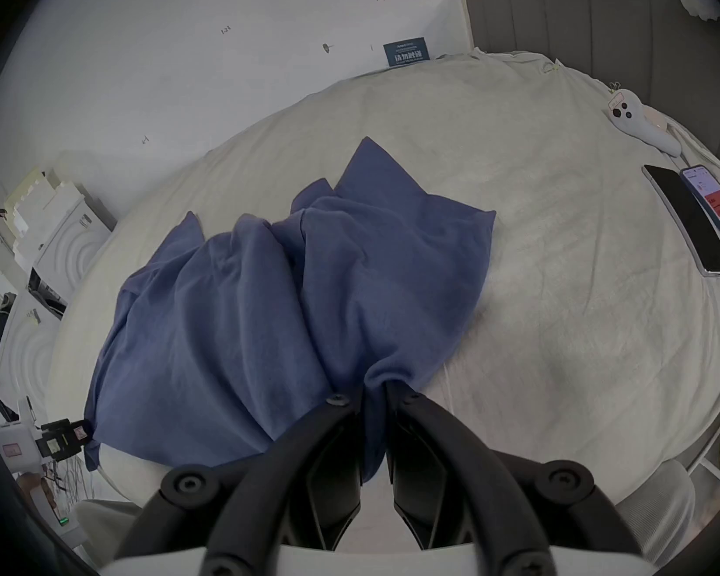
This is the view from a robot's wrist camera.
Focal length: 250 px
Checking: how far is point [237, 121] from my camera right now? Measure in inches. Format: JSON
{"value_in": 34.0}
If I'm looking through this camera, how far away is point [366, 55]? Measure in inches. Format: JSON
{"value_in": 28.0}
How far is point [394, 117] from where the picture was taken? Measure in inches. Format: JSON
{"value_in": 12.7}
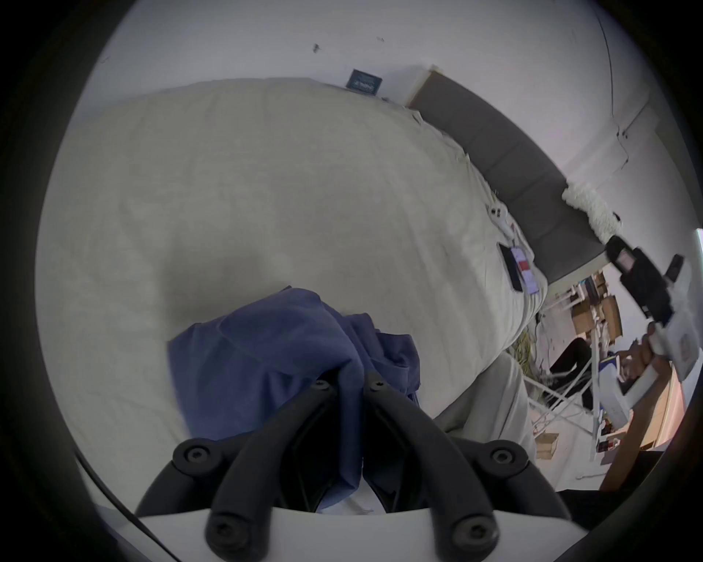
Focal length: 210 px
Checking: how far is point [285, 165] from my camera right now? Measure in inches. Format: JSON
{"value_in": 12.1}
If I'm looking through this camera, how far away is point [343, 430]? Measure in inches. Format: JSON
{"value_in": 3.2}
How far is point [480, 313] from where the picture was taken? Measure in inches. Format: JSON
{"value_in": 13.8}
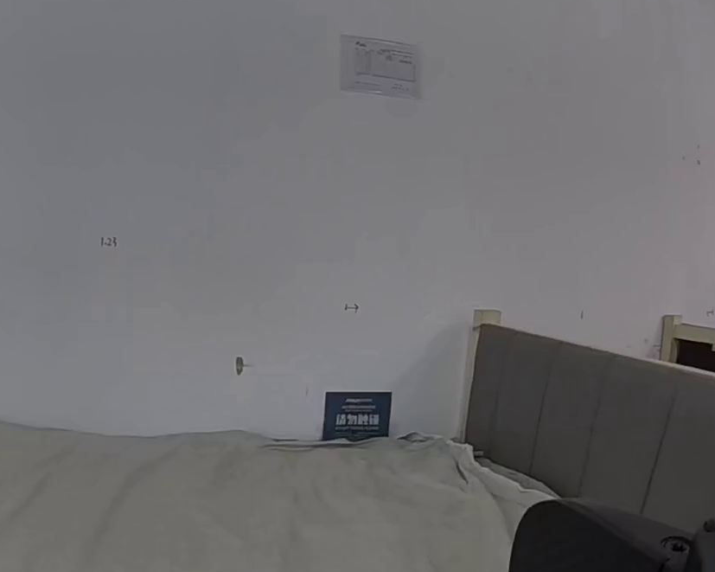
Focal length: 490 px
Checking: how far is point [136, 215] from my camera right now? Measure in inches. Format: JSON
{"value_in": 42.9}
If I'm looking through this camera, how far away is point [212, 408]? Measure in inches. Format: JSON
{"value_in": 45.6}
How far is point [20, 196] from where the picture was taken? Measure in inches. Format: JSON
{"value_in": 39.3}
